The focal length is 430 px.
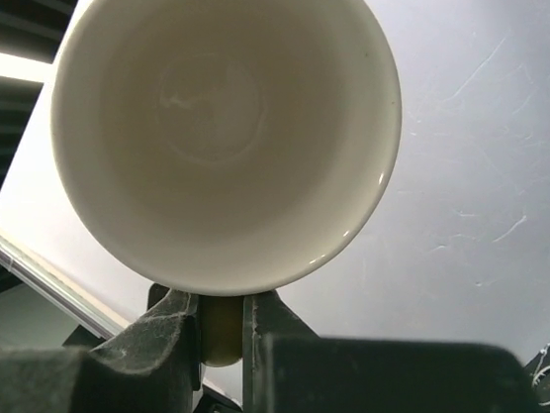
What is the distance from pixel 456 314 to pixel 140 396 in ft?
2.388

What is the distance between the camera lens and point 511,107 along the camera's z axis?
0.631 meters

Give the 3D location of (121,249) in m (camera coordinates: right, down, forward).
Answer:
(-0.037, 0.010, 0.101)

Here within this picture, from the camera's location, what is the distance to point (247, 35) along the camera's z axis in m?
0.117

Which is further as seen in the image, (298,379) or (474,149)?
(474,149)

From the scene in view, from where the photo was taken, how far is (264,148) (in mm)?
130

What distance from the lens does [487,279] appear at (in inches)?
26.58

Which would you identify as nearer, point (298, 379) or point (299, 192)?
point (298, 379)

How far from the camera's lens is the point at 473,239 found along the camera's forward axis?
2.196ft

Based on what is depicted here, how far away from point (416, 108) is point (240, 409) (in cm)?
48.9

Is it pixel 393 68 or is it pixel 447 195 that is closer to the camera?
pixel 393 68

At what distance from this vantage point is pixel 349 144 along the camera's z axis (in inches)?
4.52

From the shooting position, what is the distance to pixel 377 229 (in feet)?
2.281

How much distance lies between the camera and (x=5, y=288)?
12.284 feet

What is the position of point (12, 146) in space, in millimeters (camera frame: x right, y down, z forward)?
(-1971, -454, 3105)

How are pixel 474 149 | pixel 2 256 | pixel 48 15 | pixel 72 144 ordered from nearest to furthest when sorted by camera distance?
pixel 72 144
pixel 474 149
pixel 2 256
pixel 48 15

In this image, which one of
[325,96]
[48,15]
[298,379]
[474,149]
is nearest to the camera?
[298,379]

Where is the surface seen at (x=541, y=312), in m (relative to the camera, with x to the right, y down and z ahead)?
(0.405, 0.162, 0.667)

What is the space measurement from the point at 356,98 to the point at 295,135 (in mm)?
23

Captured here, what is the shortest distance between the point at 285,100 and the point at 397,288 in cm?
63.2

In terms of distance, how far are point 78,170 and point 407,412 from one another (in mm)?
90

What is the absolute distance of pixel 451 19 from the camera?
2.059 feet

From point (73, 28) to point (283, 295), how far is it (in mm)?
686
